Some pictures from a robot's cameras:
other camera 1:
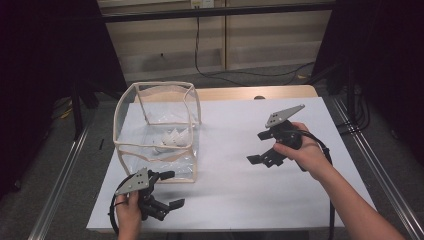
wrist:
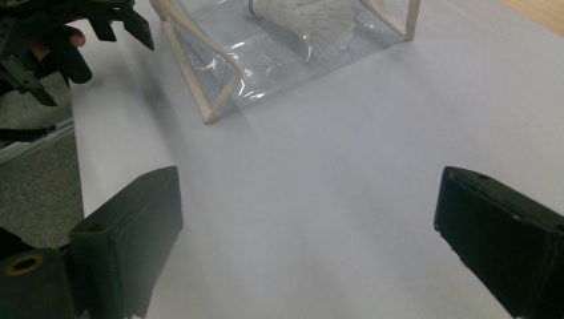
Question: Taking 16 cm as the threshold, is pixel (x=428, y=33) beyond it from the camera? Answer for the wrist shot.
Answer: yes

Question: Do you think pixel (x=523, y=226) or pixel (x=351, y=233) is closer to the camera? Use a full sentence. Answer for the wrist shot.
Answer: Of the two, pixel (x=523, y=226) and pixel (x=351, y=233), the one nearest the camera is pixel (x=523, y=226).

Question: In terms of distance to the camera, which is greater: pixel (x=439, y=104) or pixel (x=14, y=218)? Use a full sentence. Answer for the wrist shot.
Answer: As for pixel (x=439, y=104) and pixel (x=14, y=218), the farther away is pixel (x=14, y=218).

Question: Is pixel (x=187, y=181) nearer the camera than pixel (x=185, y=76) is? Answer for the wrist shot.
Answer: yes

